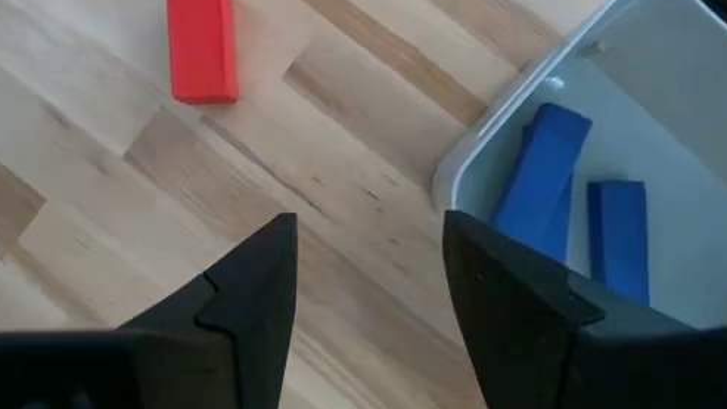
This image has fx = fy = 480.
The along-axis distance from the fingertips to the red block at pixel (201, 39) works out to 6.0 in.
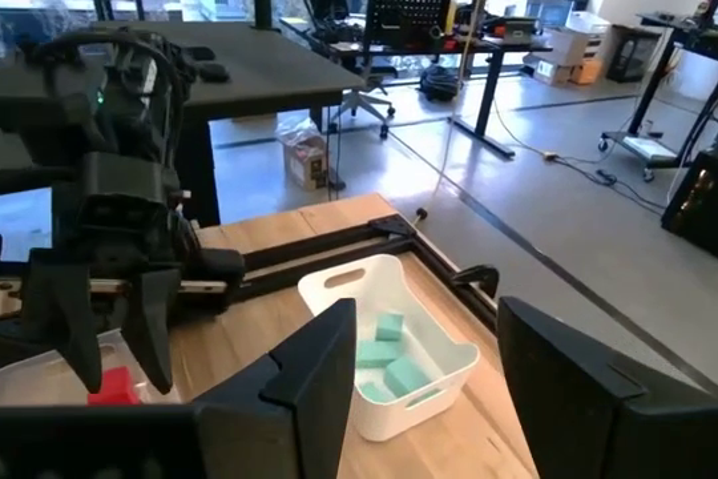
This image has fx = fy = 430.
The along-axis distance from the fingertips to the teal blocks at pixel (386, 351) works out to 13.7 in.
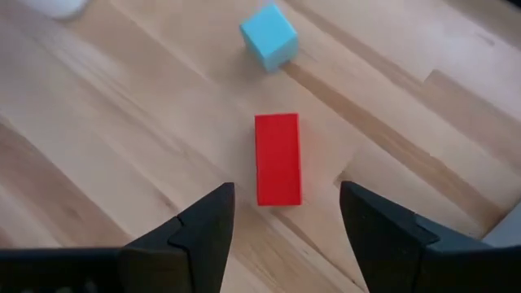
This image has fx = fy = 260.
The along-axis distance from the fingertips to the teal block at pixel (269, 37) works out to 3.9 in.
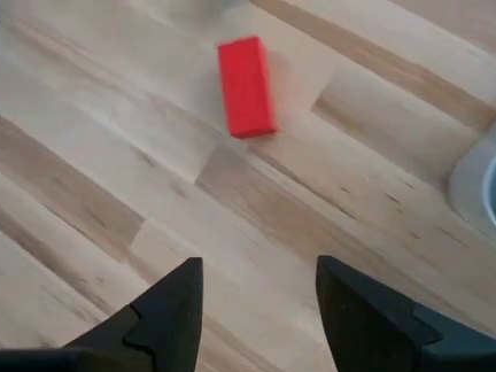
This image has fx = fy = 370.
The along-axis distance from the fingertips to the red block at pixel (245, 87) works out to 6.3 in.
